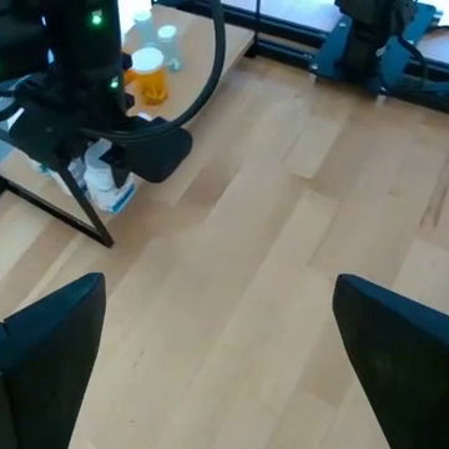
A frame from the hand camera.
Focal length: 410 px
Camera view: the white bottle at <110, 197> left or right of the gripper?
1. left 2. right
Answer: 1.
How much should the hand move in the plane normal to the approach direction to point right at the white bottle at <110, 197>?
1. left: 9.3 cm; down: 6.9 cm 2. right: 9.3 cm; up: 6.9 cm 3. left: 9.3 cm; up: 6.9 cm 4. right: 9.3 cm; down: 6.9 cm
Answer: 1.
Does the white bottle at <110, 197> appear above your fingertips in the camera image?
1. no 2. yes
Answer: 2.
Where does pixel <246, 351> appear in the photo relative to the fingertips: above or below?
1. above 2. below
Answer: 2.
